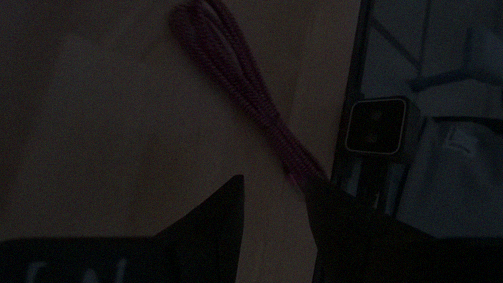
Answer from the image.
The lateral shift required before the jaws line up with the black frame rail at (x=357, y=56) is 8.8 cm to the right.
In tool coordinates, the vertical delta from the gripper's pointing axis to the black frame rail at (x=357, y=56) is 5.1 cm up.
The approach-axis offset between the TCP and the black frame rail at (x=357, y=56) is 15.6 cm.
